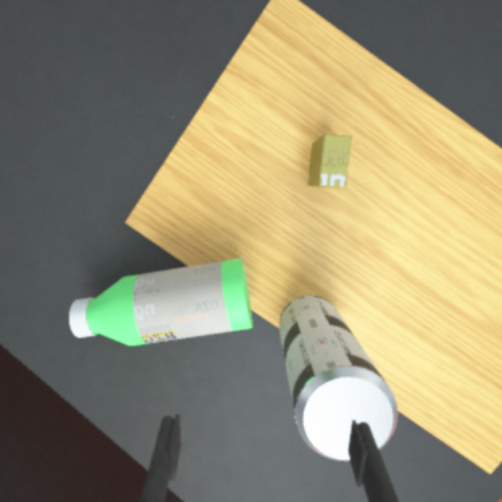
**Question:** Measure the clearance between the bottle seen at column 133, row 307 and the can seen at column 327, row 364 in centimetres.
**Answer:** 2.4 cm

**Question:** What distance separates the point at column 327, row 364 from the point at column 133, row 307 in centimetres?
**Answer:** 14.6 cm

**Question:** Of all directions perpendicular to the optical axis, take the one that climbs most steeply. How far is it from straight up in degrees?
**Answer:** 80 degrees

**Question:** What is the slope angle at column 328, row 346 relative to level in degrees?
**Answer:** 90 degrees

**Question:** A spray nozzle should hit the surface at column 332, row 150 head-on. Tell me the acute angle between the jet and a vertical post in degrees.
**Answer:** 0 degrees

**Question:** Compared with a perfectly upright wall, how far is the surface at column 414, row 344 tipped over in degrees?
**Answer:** 90 degrees

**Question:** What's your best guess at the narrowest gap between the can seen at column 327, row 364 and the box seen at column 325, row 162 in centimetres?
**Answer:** 9.1 cm

